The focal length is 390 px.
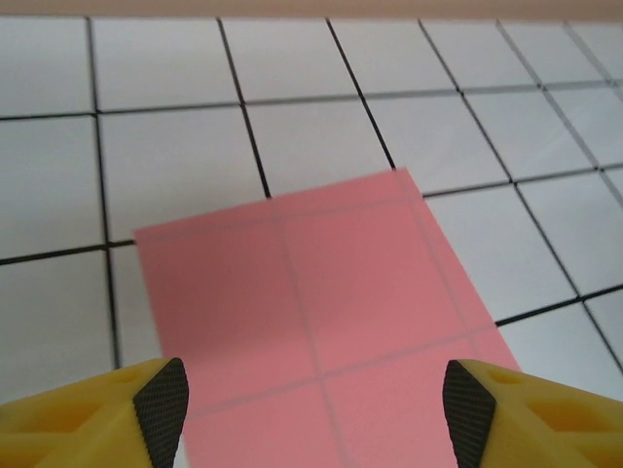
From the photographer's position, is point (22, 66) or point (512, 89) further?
point (512, 89)

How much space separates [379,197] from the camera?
275 mm

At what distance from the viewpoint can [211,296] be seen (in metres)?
0.22

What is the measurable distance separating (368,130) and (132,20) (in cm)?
20.6

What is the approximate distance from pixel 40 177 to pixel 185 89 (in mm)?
115

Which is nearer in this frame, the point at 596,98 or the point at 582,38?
the point at 596,98

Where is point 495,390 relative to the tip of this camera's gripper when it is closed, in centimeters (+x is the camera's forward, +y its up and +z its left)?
(-2.1, 0.5, -3.4)

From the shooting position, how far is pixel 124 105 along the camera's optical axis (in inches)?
10.42

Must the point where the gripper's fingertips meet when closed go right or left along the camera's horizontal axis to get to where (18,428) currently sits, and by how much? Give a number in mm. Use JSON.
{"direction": "left", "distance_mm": 48}

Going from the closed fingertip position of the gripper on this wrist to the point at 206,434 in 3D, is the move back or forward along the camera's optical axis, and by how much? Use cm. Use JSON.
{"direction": "forward", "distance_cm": 9.3}

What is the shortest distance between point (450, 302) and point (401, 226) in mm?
60

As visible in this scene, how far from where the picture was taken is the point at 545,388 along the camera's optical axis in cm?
7.3

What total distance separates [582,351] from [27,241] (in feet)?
1.14

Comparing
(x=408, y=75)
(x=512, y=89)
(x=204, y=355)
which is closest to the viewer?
(x=204, y=355)

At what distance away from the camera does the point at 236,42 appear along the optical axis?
316mm

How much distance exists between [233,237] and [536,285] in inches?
8.34

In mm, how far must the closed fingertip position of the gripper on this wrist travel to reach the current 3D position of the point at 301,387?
121

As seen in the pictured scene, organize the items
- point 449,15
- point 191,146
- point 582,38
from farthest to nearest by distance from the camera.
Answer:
point 582,38
point 449,15
point 191,146

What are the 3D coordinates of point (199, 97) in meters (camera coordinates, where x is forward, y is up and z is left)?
(0.281, 0.101, 0.081)

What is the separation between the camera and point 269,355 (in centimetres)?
21.0

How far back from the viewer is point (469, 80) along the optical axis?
1.177ft

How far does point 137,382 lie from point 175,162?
0.657 feet

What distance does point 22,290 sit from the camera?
19.9 cm

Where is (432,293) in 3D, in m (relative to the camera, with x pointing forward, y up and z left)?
(0.248, -0.037, -0.079)

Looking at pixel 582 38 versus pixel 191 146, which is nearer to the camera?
pixel 191 146

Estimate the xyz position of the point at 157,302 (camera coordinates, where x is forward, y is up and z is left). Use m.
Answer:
(0.210, -0.036, 0.084)

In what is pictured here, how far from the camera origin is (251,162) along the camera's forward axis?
0.27 m
